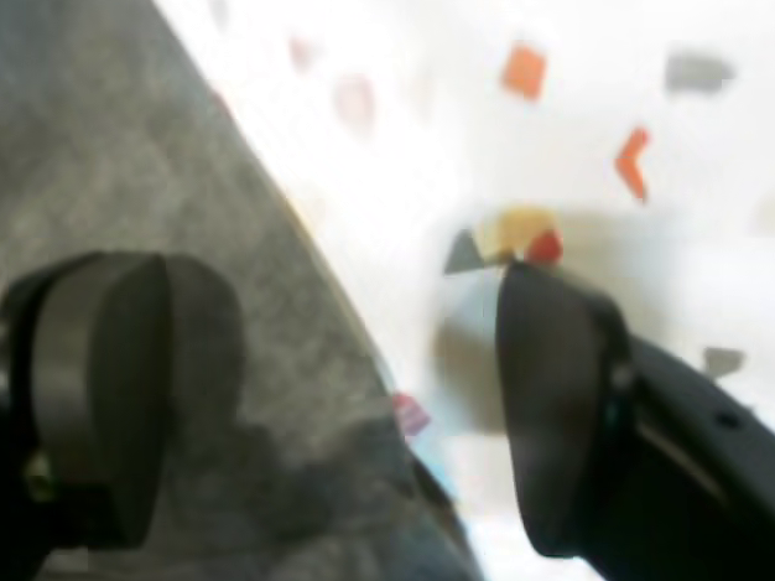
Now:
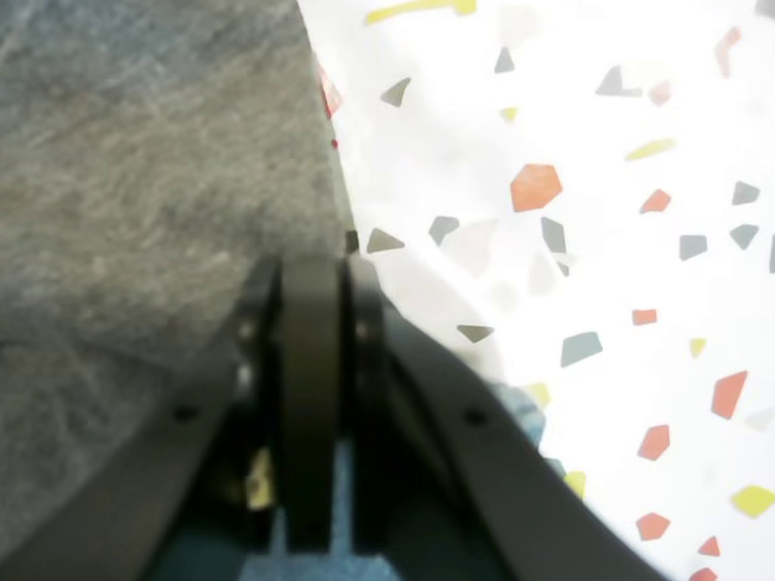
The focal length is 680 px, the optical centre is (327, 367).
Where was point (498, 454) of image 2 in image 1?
on the gripper
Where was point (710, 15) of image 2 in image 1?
[591, 115]
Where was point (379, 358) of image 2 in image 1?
on the gripper
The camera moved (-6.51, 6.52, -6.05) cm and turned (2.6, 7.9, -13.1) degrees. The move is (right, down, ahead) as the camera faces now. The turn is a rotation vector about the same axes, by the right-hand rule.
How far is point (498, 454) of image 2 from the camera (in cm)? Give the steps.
Same point in image 1: it moves with the camera, so can't triangulate
Depth ~ 7.8 cm
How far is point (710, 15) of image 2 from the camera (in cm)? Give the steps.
Same point in image 1: (591, 115)
Lens distortion: small
Without the rotation = (591, 115) rotated by (-2.6, -7.9, 13.1) degrees = (529, 212)
Disparity in y = 212 - 15 = 197 px
Pixels from centre = 212 - 367 = -155 px
Depth = (focal length * move down - pixels from centre * move ahead) / disparity = (680 * 6.52 - (-155) * (-6.05)) / 197 = (4433.6 - 937.75) / 197 = 3495.85 / 197 = 17.7 cm
